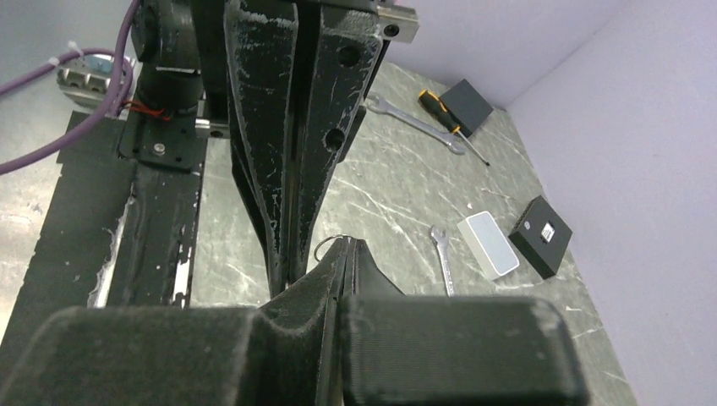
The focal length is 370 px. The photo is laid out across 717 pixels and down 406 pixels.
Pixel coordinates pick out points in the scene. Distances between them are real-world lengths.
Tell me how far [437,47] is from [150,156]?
609 mm

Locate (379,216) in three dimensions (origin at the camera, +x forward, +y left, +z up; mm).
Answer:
(517, -20, -22)

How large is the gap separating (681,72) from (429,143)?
45.4 centimetres

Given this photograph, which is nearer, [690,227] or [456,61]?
[690,227]

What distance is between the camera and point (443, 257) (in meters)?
0.541

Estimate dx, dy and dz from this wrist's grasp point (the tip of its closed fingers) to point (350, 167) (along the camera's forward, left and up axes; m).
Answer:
(0.387, 0.016, 0.069)

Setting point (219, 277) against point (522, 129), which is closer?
point (219, 277)

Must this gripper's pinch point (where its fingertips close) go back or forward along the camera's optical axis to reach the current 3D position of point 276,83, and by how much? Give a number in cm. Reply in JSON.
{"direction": "back", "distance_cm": 2.5}

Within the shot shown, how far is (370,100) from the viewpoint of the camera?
64.6 cm

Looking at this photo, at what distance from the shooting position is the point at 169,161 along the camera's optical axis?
38.7 cm

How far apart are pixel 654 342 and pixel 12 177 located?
87.7 cm

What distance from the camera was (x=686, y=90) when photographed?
2.045 ft

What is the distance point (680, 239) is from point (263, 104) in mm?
733

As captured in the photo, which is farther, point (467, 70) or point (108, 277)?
point (467, 70)

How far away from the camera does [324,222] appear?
464 millimetres

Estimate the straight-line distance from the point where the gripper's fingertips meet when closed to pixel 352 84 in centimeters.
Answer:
6.3

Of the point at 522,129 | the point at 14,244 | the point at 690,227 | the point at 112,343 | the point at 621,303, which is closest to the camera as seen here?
the point at 112,343

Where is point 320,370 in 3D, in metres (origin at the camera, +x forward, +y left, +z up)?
(0.056, 0.007, -0.026)

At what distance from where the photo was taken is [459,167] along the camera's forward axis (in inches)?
27.13

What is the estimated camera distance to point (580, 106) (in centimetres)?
78.7

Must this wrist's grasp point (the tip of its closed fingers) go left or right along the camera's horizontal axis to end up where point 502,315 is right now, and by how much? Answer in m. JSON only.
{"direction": "right", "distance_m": 0.018}

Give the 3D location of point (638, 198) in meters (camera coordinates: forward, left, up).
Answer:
(0.659, -0.497, 0.005)

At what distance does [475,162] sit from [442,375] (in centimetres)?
73.3

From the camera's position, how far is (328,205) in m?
0.481

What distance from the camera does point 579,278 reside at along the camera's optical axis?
0.712m

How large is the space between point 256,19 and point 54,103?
37.8 cm

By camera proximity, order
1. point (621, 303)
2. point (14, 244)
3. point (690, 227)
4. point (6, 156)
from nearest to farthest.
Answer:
point (14, 244), point (6, 156), point (690, 227), point (621, 303)
